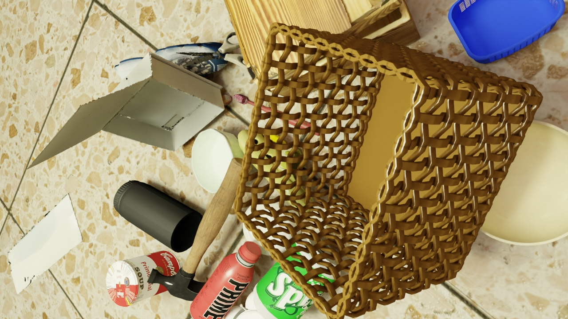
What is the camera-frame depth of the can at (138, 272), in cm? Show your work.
Edge pixels: (107, 291), (178, 262)
Real span across the line of sight ≈ 15.5 cm
Span in pixels = √((178 - 107)² + (291 - 262)²) = 77 px
Focal length ≈ 410 px
Depth = focal length × real span / span in pixels = 410 × 15.5 / 77 = 82.5 cm
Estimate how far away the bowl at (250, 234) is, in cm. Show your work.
Edge pixels: (262, 204), (262, 254)
Real span across the line of sight ≈ 8.7 cm
Span in pixels = 254 - 204 = 50 px
Depth = focal length × real span / span in pixels = 410 × 8.7 / 50 = 71.3 cm
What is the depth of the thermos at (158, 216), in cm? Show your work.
Edge pixels: (116, 192), (194, 237)
Real span across the line of sight ≈ 18.4 cm
Span in pixels = √((194 - 116)² + (237 - 192)²) = 90 px
Depth = focal length × real span / span in pixels = 410 × 18.4 / 90 = 83.8 cm
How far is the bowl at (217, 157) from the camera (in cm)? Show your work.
Edge pixels: (235, 135), (198, 184)
Real span across the line of sight ≈ 11.2 cm
Span in pixels = √((235 - 198)² + (184 - 135)²) = 61 px
Depth = focal length × real span / span in pixels = 410 × 11.2 / 61 = 75.3 cm
